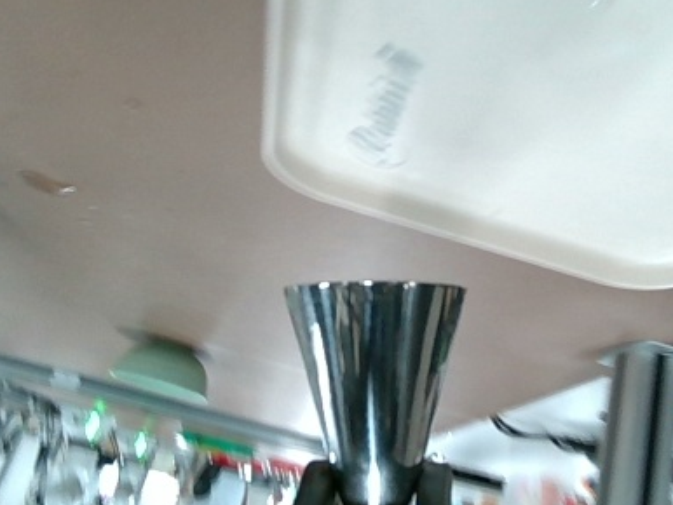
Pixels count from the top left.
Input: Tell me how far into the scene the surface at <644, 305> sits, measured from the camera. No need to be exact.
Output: 39 cm
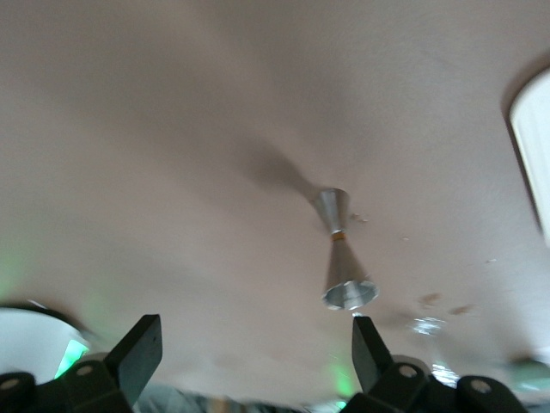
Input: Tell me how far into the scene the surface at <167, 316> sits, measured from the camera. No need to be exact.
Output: 56 cm
